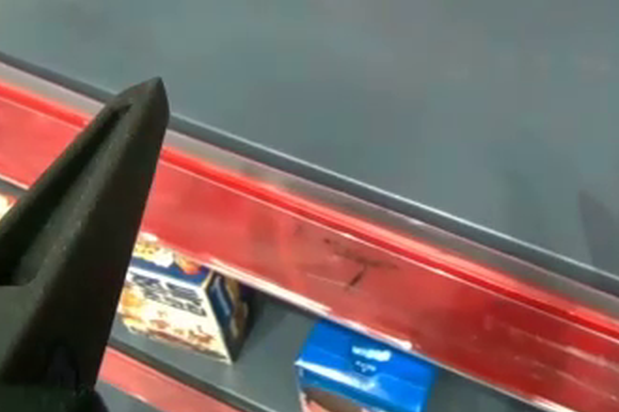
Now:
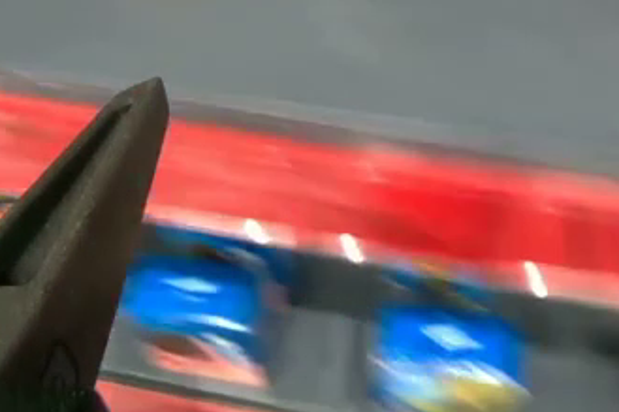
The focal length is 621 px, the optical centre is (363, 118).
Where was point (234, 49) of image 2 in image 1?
out of view
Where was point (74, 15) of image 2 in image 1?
[416, 111]
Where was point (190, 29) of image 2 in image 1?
[568, 159]
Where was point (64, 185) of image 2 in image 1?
on the gripper
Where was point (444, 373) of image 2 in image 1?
out of view
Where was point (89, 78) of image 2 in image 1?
[450, 212]
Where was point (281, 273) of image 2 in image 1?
hidden
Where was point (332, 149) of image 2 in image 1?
out of view
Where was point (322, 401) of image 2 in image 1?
out of view
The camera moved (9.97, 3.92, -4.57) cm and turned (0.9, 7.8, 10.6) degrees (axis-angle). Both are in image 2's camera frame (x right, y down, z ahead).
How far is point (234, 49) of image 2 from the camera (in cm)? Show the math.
Same point in image 1: out of view, so can't triangulate
Estimated depth ≈ 22.3 cm
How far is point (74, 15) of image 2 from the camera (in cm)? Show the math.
Same point in image 1: (416, 111)
Lens distortion: small
Corrected for the turn = (416, 111) rotated by (-0.9, -7.8, -10.6) degrees = (330, 119)
Disparity in x = 330 - 74 = 256 px
Pixels from centre = 330 - 363 = -33 px
Depth = (focal length · move right - pixels from centre · move ahead) / disparity = (621 · 9.97 - (-33) · (-4.57)) / 256 = (6191.37 - 150.81) / 256 = 6040.56 / 256 = 23.6 cm
